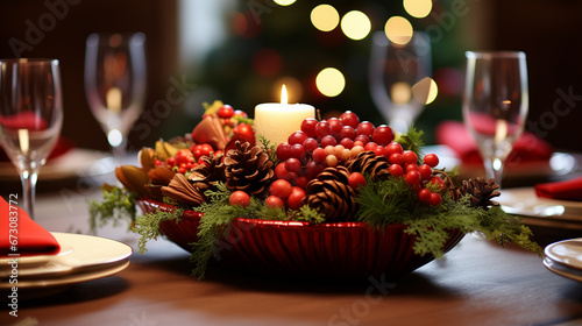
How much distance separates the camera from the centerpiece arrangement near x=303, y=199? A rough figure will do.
108 cm.
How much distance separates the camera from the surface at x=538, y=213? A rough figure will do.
131 cm.
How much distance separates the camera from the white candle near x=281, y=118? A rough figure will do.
120 cm.
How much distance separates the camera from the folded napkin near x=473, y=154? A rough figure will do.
185 cm.
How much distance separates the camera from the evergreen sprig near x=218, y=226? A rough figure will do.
109 cm.
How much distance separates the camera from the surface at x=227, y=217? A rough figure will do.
108 cm.
